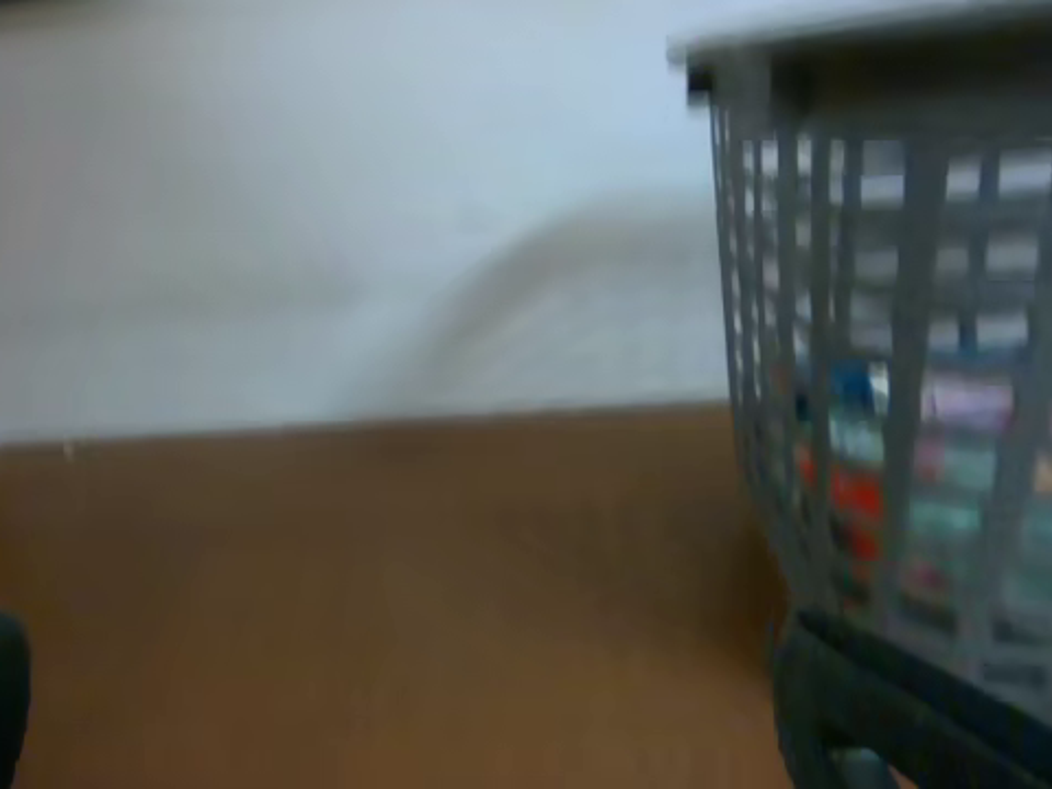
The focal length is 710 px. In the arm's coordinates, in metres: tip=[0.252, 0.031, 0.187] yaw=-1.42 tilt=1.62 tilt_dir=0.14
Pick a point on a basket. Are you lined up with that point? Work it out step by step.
Basket: pixel (917, 132)
Where the gripper would land if lowered vertically: below the image
Gap right in the image: about 0.140 m
Gap up in the image: about 0.129 m
Image right, in the arm's axes = (cos(yaw), sin(yaw)) = (cos(-1.42), sin(-1.42)) = (0.150, -0.989)
Image up, in the arm's axes = (-sin(yaw), cos(yaw)) = (0.989, 0.150)
Move = gap right * image right + gap up * image up = 0.140 * (0.150, -0.989) + 0.129 * (0.989, 0.150) = (0.149, -0.119) m
Goal = tip + move = (0.252, 0.031) + (0.149, -0.119) = (0.401, -0.088) m
Length of the move = sqrt(0.149^2 + (-0.119)^2) = 0.191 m
Lined up (within 0.02 m)? 0.191 >= 0.02, so no
